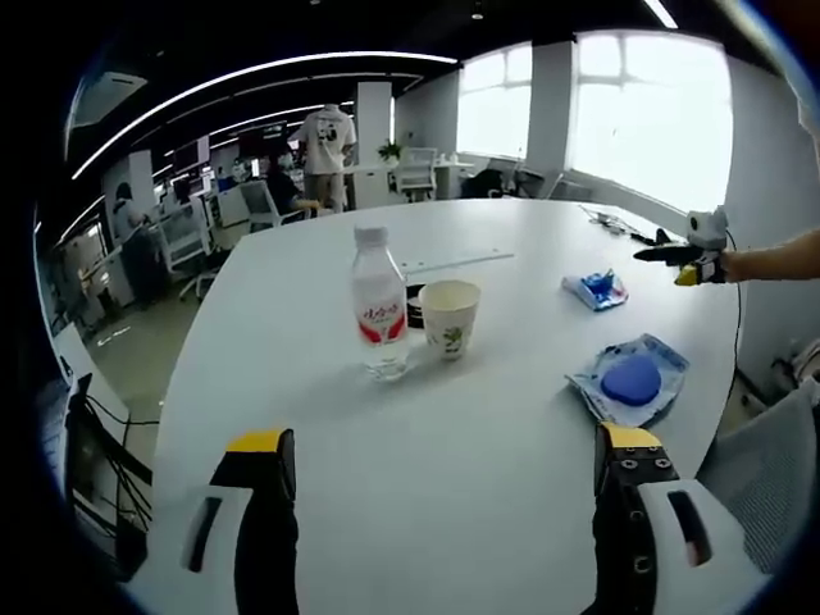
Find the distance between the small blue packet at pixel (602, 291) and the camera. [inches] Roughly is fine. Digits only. 19
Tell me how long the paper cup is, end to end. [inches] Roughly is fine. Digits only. 4
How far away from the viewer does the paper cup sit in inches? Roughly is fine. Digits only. 13
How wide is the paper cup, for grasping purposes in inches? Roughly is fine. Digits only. 2
